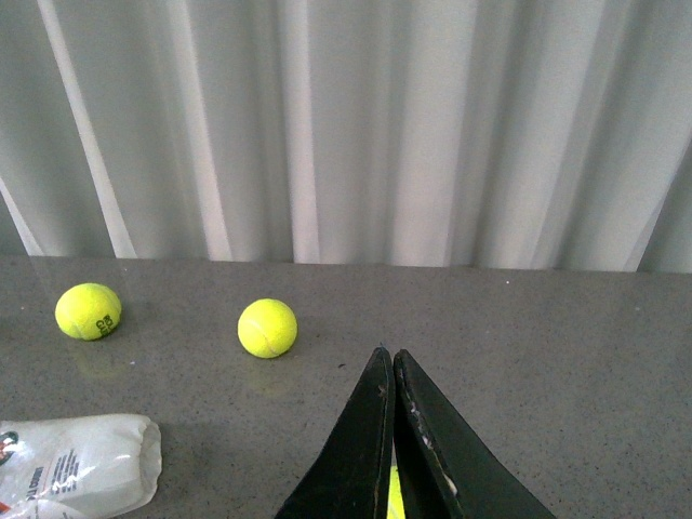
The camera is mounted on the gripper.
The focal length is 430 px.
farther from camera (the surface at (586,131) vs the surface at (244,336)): surface at (586,131)
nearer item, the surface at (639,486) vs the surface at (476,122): surface at (639,486)
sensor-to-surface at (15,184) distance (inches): 25.4
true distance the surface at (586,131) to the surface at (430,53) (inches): 10.1
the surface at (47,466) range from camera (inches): 12.7
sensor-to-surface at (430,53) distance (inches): 21.1
